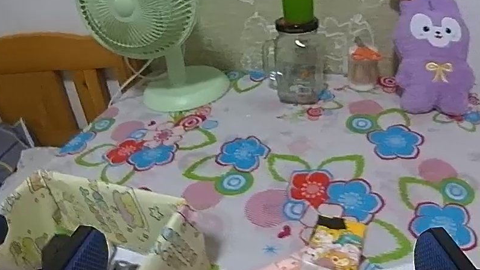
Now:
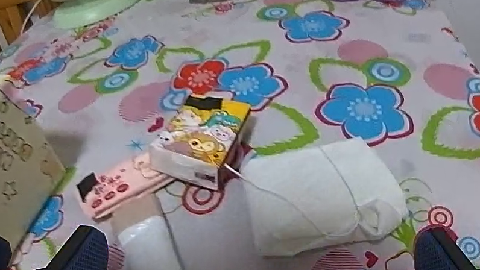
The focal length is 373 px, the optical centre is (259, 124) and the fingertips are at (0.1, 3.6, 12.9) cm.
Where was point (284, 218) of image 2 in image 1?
out of view
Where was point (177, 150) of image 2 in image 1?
[323, 265]
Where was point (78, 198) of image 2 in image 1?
out of view
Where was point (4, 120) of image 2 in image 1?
[184, 237]
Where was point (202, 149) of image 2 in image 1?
[341, 264]
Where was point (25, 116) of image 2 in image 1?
[195, 231]
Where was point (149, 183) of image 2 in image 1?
out of view
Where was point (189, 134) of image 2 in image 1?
[329, 251]
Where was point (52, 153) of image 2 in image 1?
[205, 256]
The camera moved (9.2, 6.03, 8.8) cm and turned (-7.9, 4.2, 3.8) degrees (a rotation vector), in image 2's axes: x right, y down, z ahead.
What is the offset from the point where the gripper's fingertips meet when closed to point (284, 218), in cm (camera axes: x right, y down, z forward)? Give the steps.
Same point in image 1: out of view, so can't triangulate
Estimated depth ≈ 19.4 cm
Right of the camera = (x - centre x) · depth / focal length = (284 - 259) · 19.4 / 373 = 1.3 cm
Down from the camera = (y - centre y) · depth / focal length = (218 - 124) · 19.4 / 373 = 4.9 cm
From the fingertips = (right, down, depth) - fingertips = (1.3, 4.9, 19.4) - (0.1, 3.6, 12.9) = (1.2, 1.3, 6.5) cm
Would closing now pinch that exact spot? no
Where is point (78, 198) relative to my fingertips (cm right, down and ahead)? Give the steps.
Same point in image 1: out of view, so can't triangulate
Estimated depth ≈ 24.4 cm
Right of the camera ≈ -13.1 cm
Down from the camera ≈ 5.4 cm
From the fingertips = (right, down, depth) - fingertips = (-13.1, 5.4, 24.4) - (0.1, 3.6, 12.9) = (-13.2, 1.8, 11.5) cm
Would closing now pinch that exact spot? no
